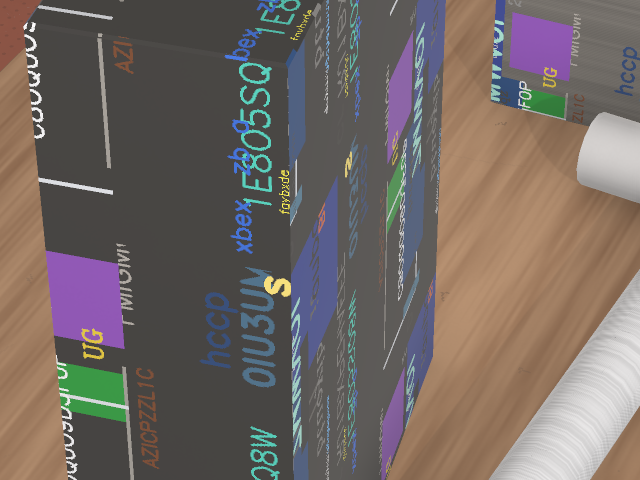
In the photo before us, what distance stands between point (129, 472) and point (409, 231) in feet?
0.416

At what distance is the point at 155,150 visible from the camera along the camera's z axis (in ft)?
1.765

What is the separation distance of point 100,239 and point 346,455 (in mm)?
126

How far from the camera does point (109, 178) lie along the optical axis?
21.54 inches

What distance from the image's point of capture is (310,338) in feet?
1.910

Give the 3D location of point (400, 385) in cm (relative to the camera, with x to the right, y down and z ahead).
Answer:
(2.5, 4.4, 71.7)

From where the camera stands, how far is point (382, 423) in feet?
2.293

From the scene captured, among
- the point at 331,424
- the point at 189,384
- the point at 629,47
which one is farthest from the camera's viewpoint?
the point at 629,47

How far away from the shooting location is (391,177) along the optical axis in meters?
0.647

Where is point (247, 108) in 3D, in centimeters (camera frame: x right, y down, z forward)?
(-1.6, -2.9, 52.3)

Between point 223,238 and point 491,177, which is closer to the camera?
point 223,238

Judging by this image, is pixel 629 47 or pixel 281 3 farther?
pixel 629 47

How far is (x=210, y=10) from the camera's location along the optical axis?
530 mm

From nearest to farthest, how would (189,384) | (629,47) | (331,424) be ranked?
1. (189,384)
2. (331,424)
3. (629,47)

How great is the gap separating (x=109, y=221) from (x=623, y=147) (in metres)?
0.305

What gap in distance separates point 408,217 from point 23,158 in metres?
0.218

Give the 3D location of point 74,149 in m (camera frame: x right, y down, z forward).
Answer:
(-0.057, -0.021, 0.545)

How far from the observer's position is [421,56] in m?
0.659

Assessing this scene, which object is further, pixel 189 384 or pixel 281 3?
pixel 189 384

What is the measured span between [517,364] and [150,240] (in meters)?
0.238

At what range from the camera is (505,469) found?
2.276 ft

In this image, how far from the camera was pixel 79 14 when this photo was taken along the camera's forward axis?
52.9 cm

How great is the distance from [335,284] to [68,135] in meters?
0.092
